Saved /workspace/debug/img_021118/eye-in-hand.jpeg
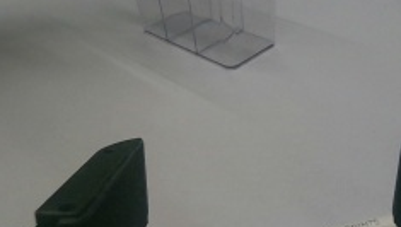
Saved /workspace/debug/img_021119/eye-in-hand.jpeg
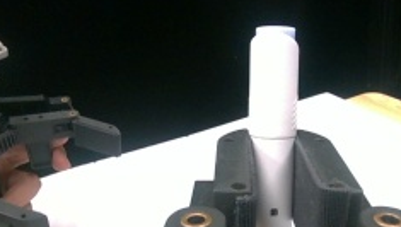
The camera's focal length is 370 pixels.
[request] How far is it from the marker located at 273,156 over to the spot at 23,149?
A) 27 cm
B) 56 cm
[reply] A
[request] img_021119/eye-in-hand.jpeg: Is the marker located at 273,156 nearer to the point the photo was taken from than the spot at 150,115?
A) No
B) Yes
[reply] B
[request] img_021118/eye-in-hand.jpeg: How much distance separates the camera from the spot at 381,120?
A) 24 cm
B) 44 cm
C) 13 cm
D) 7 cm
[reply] A
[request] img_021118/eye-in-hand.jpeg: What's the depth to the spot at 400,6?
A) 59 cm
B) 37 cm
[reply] B
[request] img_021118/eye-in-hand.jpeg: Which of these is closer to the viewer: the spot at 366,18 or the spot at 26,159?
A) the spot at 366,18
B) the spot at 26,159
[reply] B
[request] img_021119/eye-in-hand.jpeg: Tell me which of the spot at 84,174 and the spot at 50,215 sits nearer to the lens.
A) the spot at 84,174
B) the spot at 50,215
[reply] B
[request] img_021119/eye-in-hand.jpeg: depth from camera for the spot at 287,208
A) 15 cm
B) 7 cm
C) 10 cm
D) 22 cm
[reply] C
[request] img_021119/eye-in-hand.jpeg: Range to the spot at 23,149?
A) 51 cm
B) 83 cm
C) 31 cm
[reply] C
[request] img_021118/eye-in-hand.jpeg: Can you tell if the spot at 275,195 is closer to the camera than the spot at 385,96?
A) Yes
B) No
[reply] A
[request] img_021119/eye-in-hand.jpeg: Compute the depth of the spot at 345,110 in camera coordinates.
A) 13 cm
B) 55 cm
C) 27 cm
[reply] B
